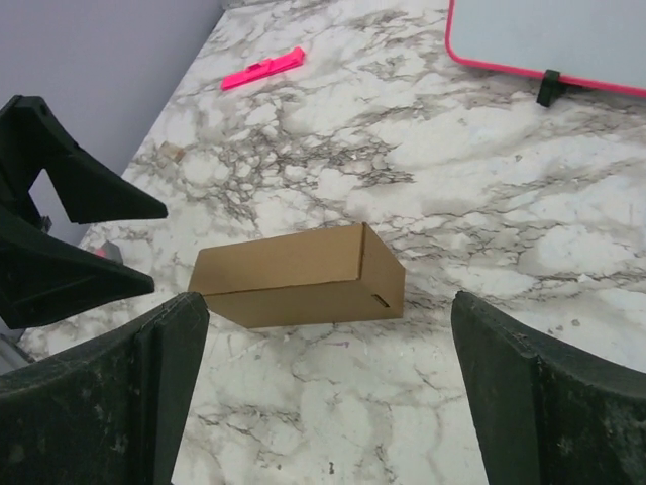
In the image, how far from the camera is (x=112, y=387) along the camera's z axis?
3.56 inches

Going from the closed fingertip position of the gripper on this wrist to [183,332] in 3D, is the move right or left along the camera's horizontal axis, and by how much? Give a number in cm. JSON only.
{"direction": "left", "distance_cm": 4.2}

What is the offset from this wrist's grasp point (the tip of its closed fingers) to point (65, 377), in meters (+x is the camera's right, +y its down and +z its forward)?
(-0.048, 0.004, -0.069)

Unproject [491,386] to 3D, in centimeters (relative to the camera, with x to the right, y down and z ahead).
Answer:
(4.2, 3.6, 10.7)

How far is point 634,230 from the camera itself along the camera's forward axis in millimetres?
330

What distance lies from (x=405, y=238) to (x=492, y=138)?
5.27 inches

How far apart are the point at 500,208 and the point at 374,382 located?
194mm

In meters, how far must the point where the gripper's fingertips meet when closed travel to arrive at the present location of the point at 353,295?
0.21

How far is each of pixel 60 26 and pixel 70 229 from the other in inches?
12.98

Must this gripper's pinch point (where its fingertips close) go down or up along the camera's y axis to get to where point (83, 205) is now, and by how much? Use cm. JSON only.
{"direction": "up", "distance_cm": 4.9}

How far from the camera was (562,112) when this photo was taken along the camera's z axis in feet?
1.33

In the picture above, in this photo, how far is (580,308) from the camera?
12.83 inches

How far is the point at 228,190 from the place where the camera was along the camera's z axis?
23.95 inches

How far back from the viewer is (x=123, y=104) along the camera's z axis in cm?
81.4

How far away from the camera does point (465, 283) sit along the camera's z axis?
1.251 feet

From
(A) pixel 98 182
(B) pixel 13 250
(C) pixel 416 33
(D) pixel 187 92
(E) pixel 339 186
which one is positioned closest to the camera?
(B) pixel 13 250

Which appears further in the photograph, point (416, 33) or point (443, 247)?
point (416, 33)

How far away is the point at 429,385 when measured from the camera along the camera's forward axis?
1.175ft

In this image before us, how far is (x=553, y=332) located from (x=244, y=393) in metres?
0.29

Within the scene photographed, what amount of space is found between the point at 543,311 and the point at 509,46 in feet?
0.86

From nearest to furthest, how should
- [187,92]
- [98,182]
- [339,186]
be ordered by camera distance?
[98,182], [339,186], [187,92]

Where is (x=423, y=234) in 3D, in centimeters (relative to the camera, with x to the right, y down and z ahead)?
(9.8, -0.7, 42.4)

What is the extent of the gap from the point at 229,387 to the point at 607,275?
0.37 meters

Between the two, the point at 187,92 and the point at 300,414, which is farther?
the point at 187,92

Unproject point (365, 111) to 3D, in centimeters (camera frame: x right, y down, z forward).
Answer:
(5.4, -16.2, 54.2)

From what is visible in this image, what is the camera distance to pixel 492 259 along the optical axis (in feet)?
1.24
